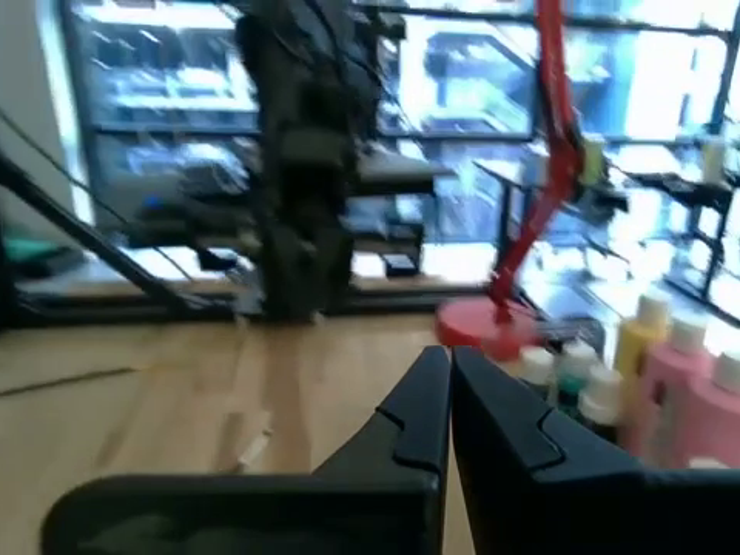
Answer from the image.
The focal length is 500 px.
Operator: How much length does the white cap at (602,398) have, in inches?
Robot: 1.8 in
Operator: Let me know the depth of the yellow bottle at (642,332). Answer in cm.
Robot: 40.2 cm
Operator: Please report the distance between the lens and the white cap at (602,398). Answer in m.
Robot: 0.404 m
